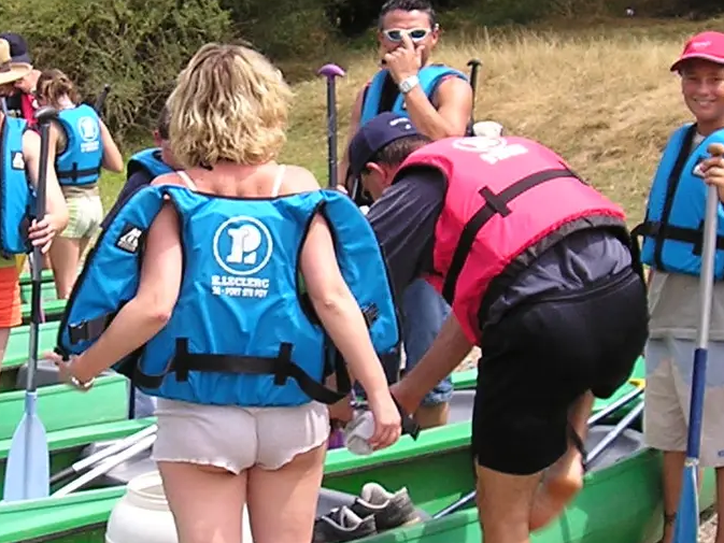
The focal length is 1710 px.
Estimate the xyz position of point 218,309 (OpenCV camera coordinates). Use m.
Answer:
(-0.31, 0.08, 3.74)

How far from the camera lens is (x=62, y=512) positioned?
4967mm

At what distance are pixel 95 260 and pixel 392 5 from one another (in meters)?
2.34

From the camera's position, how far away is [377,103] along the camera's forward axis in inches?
238

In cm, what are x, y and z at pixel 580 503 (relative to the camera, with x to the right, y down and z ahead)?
(66, 71, 538)

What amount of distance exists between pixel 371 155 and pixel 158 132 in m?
0.79

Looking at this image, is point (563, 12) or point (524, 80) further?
point (563, 12)

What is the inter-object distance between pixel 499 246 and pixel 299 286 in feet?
1.75

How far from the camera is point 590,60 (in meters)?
16.2

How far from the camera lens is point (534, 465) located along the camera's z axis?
4.18 meters

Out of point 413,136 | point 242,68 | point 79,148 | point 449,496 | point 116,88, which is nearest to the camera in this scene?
point 242,68

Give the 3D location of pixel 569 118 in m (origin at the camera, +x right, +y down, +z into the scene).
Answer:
(1.69, -1.26, 14.56)

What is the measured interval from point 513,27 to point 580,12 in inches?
102

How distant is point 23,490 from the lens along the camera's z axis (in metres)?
5.51

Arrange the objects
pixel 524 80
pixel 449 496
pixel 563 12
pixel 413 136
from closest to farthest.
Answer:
pixel 413 136 → pixel 449 496 → pixel 524 80 → pixel 563 12

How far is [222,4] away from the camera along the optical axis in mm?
21109

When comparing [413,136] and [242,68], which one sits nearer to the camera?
[242,68]

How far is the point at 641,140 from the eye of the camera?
13624 millimetres

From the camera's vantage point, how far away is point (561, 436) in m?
4.18

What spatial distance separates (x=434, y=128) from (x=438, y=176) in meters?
1.31

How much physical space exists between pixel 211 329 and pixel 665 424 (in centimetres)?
205

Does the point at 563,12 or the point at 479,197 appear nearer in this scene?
the point at 479,197

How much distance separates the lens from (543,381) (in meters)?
4.10
